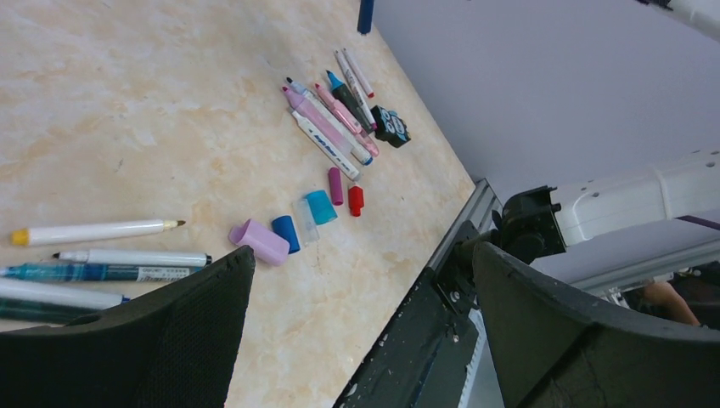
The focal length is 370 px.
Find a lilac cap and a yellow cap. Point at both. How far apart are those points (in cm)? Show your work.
Lilac cap: pixel (253, 235), depth ≈ 27.5 cm
Yellow cap: pixel (21, 235), depth ≈ 18.5 cm
Gap in the image plane ≈ 9.1 cm
Depth gap = 27.5 - 18.5 = 9.0 cm
Straight-line distance = √(gap in the image plane² + depth gap²) = √(9.1² + 9.0²) = 12.8 cm
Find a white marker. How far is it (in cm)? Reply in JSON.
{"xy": [111, 257], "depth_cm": 20.8}
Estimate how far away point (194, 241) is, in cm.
25.8
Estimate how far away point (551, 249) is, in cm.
43.8
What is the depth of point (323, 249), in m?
0.348
